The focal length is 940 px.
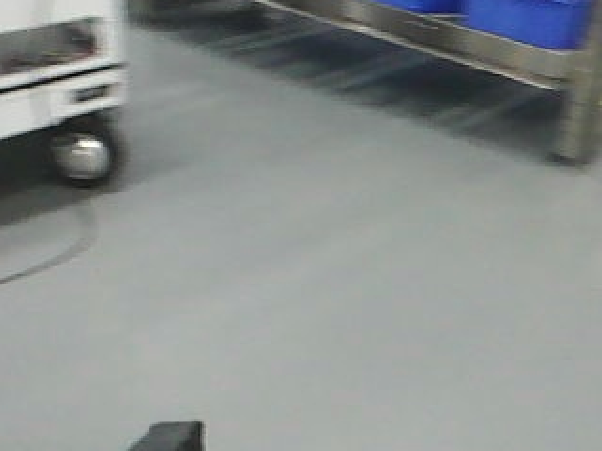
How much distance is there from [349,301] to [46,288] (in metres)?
0.651

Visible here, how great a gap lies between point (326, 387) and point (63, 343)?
0.533 m

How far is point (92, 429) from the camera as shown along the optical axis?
5.575ft

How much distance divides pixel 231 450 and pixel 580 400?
68.1cm

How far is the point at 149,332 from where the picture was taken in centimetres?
198.0

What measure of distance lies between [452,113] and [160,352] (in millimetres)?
1696

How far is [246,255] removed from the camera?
2.285m

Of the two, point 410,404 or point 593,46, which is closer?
point 410,404

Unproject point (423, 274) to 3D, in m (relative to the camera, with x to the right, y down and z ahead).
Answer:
(0.291, 0.118, 2.218)

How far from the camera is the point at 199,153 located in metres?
2.860

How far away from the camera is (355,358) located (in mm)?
1901

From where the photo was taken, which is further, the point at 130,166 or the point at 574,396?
the point at 130,166

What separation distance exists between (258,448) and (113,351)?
416mm

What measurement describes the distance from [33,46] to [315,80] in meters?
1.383

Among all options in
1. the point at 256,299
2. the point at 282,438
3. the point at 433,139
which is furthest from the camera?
the point at 433,139

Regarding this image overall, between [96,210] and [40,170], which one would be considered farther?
[40,170]

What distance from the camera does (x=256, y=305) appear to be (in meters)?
2.080

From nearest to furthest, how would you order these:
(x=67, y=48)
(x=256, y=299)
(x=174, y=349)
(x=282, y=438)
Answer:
(x=282, y=438) < (x=174, y=349) < (x=256, y=299) < (x=67, y=48)

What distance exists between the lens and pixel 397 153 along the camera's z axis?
2.907 meters

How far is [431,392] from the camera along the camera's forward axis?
5.910ft

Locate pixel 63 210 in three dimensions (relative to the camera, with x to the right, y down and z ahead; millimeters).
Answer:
(-588, -37, 2470)

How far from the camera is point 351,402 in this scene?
1773mm

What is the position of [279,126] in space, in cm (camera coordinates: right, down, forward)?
(-6.8, -31.9, 307.5)
